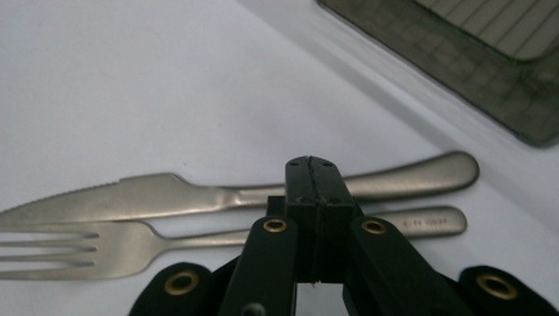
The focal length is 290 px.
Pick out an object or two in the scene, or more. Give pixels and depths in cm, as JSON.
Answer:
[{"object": "fork", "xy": [124, 249], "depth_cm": 12.2}, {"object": "knife", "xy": [172, 196], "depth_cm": 13.0}]

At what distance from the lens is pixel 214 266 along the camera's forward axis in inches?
4.67

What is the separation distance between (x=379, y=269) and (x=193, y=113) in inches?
4.75

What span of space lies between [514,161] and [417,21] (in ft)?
0.255

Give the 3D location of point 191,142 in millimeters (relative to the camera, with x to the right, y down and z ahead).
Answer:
(-43, -7, 141)

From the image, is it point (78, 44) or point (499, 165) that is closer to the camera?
point (499, 165)

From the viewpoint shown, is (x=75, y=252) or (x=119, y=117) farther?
(x=119, y=117)

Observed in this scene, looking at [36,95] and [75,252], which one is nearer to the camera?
[75,252]

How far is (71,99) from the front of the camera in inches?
6.12

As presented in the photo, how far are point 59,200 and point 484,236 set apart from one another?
0.187 meters

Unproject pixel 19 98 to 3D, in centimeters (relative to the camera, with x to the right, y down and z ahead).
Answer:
(-14.4, -3.3, 15.8)

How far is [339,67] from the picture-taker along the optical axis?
0.506 ft

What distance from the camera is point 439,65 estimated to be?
0.458 ft

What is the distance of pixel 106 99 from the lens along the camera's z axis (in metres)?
0.154

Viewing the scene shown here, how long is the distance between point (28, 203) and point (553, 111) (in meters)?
0.244

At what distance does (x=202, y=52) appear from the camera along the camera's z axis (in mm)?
163

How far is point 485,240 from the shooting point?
0.381 ft

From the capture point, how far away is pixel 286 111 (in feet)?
0.476
